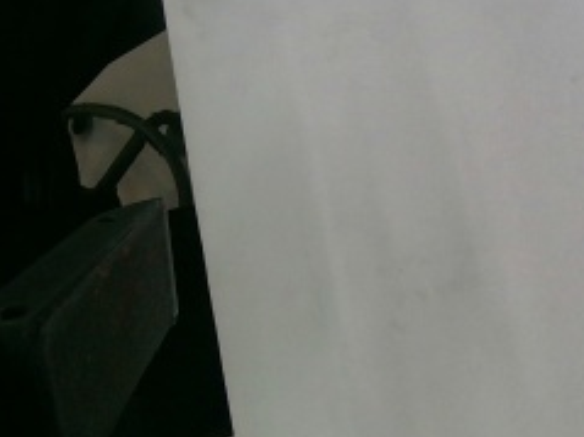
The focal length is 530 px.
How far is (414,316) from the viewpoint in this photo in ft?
0.592

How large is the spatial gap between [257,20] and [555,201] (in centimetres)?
12.4

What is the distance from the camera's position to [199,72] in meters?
0.197

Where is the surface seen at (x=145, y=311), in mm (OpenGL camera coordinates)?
(-24, -15, -92)

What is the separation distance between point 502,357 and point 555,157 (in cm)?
7.1

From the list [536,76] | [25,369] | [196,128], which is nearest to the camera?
[25,369]

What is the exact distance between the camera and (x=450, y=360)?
17.8cm

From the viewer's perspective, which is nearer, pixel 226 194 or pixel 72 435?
pixel 72 435

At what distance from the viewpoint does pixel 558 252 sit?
0.562ft

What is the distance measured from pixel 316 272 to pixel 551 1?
0.126 m

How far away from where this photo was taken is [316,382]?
0.187 metres

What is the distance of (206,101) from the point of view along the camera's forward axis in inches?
7.72

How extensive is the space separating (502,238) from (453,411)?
61 millimetres

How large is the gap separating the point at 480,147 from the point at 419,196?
0.089 feet

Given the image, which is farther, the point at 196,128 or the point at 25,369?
the point at 196,128

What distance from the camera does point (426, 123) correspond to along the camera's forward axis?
18.1 cm

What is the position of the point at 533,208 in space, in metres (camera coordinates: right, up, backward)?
(0.083, 0.003, -0.173)

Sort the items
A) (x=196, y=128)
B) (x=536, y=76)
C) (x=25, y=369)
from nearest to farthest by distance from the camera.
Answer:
(x=25, y=369)
(x=536, y=76)
(x=196, y=128)

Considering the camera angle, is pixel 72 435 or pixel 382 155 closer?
pixel 72 435

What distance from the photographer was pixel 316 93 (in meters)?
0.188

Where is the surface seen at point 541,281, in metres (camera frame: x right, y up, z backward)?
(0.084, -0.022, -0.172)

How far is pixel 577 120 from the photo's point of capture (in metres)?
0.170
